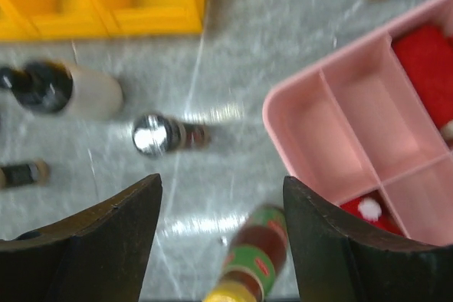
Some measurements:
Measured against the black cap at pixel <9, 78> and the yellow-capped sauce bottle at pixel <257, 256>, the gripper tips sit closer to the yellow-capped sauce bottle.
Distance from the fingertips to the yellow bin tray at pixel <30, 1>: 398 mm.
